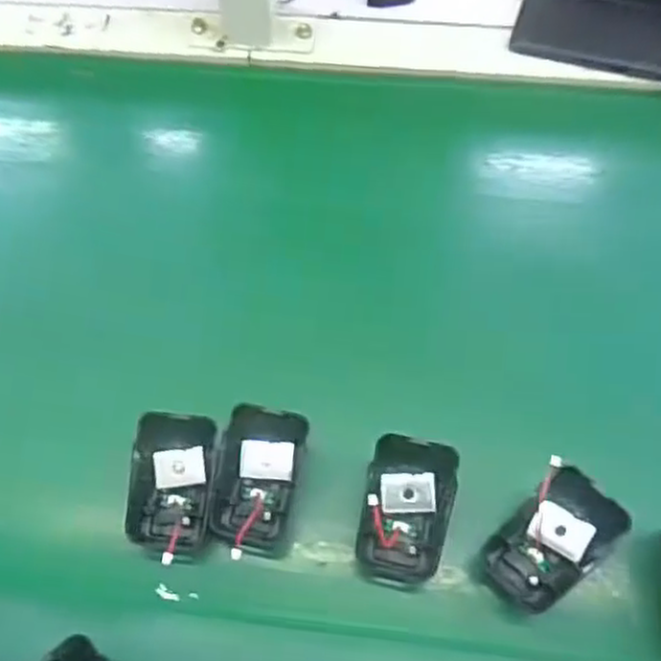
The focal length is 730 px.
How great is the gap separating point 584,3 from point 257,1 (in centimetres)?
26.0

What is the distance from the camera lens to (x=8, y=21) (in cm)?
58.3

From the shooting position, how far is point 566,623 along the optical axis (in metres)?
0.384

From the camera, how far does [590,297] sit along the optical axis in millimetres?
894

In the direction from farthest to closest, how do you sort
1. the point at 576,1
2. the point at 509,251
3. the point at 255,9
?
the point at 509,251 → the point at 576,1 → the point at 255,9

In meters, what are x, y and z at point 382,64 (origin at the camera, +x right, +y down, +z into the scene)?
(0.041, -0.209, 0.579)

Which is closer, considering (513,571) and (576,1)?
(513,571)

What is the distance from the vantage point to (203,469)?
0.395 metres

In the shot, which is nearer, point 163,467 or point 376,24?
point 163,467

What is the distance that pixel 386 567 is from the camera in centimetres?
38.4

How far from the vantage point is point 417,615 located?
40.7cm

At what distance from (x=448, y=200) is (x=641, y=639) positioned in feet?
1.669

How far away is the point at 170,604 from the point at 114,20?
1.466ft

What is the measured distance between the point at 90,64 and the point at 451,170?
1.236 feet

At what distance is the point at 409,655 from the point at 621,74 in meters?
0.430

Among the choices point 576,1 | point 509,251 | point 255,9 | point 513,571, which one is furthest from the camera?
point 509,251

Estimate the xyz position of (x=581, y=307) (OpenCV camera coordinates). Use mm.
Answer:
(304, -28, 903)

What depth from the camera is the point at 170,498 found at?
0.391 m

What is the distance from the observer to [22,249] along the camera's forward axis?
160.2 centimetres

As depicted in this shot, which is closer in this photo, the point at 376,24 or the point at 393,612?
the point at 393,612

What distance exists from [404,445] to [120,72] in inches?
15.55

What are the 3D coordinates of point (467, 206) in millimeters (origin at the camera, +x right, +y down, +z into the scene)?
(145, -133, 791)

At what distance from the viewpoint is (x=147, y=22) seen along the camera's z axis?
1.897ft
